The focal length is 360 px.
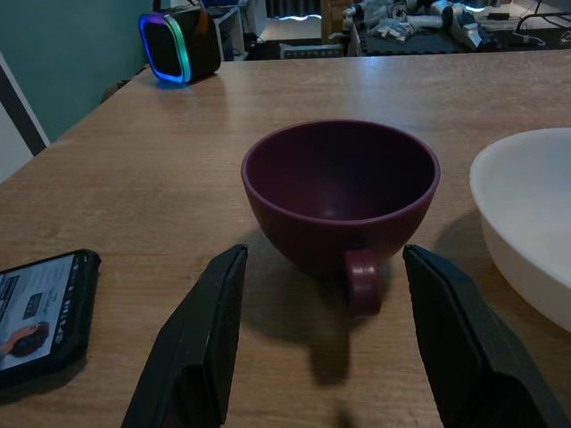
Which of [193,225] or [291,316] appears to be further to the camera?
[193,225]

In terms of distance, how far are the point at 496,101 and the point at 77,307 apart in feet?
1.318

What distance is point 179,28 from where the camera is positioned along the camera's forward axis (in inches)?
17.26

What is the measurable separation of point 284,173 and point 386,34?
4.734ft

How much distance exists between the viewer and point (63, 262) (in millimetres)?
210

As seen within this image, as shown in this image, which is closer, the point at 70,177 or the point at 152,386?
the point at 152,386

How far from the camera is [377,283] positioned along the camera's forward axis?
0.142 m

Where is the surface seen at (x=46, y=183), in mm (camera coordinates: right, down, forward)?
(-202, -23, 305)

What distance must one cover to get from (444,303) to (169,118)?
1.238 ft

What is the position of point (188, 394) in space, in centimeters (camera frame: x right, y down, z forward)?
(-1.8, 3.4, 6.7)

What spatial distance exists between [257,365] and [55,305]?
4.31 inches

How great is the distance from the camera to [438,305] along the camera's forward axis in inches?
3.28

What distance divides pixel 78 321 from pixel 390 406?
15.1cm

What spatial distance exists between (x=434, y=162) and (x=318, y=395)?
0.381ft

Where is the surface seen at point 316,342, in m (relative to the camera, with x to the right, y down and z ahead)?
(0.015, 0.063, 0.173)

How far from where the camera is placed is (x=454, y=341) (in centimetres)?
7.5

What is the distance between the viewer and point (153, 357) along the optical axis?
0.066 metres

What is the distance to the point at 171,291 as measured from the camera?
0.204 meters

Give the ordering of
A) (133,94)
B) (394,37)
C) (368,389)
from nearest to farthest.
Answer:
1. (368,389)
2. (133,94)
3. (394,37)

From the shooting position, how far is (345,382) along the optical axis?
0.156 metres

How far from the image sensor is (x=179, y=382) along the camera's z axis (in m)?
0.064

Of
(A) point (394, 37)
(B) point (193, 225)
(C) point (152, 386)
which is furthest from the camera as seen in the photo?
(A) point (394, 37)

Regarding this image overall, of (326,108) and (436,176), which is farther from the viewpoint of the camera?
(326,108)
